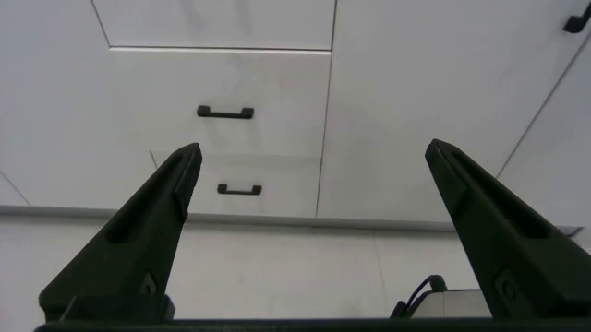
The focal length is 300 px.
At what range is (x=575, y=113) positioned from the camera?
0.554 m

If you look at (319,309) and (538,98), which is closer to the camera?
(538,98)

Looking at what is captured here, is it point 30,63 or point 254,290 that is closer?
point 30,63

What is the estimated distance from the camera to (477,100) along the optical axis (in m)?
0.549

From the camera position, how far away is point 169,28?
485mm

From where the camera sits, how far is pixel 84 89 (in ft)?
1.854

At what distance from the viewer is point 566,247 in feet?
0.249

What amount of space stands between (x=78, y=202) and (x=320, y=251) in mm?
647

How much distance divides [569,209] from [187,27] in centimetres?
93.1

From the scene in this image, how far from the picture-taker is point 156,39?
497 mm

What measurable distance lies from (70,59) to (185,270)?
0.525 metres

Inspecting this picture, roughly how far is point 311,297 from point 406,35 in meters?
0.595

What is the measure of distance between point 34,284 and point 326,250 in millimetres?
734

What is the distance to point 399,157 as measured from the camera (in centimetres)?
63.9

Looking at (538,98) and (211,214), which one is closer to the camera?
(538,98)

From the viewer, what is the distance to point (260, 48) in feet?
1.630

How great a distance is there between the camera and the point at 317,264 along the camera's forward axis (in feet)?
2.601

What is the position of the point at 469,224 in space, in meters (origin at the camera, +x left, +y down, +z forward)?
(-0.058, 0.017, 0.101)

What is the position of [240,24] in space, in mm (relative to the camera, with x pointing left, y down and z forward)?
(86, -233, 475)

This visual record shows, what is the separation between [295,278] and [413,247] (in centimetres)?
33.9

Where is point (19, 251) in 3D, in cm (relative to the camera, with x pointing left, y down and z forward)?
(73.8, 21.1, 81.0)
